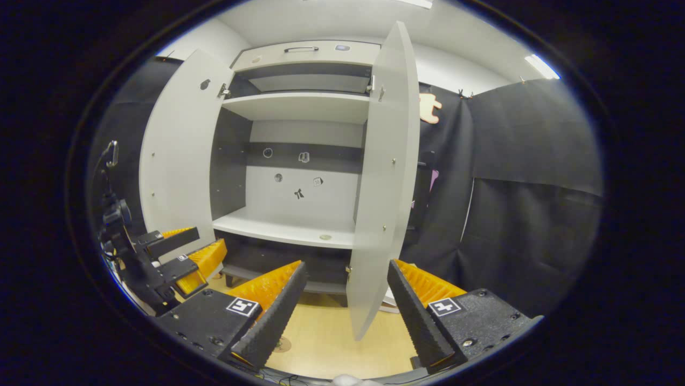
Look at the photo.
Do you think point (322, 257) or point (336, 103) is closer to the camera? Point (336, 103).
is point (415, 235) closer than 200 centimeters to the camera Yes.
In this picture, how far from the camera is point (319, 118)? ~60.2 centimeters.
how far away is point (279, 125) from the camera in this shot ~64.5 centimeters.
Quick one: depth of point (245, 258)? ~61.6 centimeters.
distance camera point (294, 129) ~64.8 centimeters.
